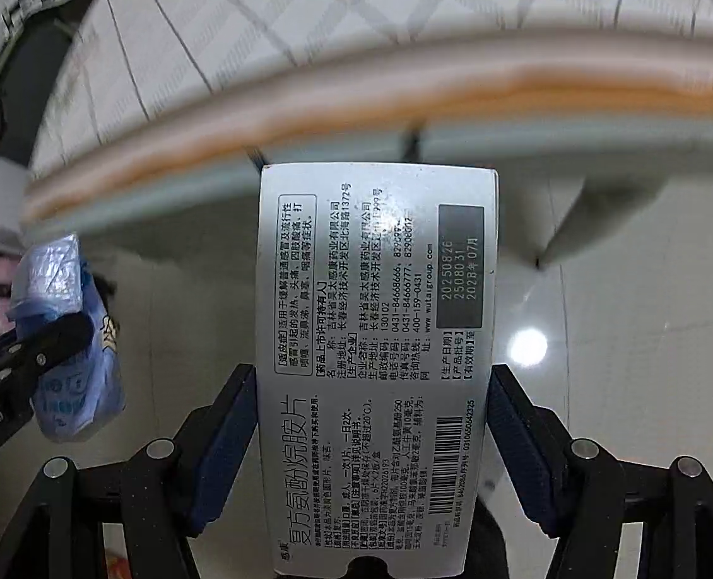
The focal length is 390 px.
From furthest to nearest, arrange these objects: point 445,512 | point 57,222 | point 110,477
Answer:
point 57,222 > point 445,512 > point 110,477

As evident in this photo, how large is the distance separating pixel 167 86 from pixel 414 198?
0.253 meters

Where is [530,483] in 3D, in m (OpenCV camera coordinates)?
(0.038, 0.044, 0.072)

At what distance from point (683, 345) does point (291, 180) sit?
99.3 cm

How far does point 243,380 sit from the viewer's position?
0.099m

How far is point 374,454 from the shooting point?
10.2cm

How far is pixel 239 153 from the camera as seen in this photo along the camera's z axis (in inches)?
8.33

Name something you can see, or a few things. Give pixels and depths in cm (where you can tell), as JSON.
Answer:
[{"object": "blue wrapper", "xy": [53, 282]}, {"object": "flattened grey medicine box", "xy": [374, 345], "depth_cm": 10.0}]

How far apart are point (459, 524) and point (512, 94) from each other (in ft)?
0.630

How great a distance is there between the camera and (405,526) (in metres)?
0.103

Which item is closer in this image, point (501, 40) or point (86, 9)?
point (501, 40)

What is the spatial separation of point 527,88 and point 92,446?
1630 millimetres

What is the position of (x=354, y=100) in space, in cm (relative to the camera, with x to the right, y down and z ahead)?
(-0.1, -10.3, 19.4)

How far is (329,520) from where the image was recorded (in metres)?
0.104

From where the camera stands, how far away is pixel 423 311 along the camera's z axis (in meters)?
0.099

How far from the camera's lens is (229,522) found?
950mm

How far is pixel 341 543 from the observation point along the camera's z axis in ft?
0.342
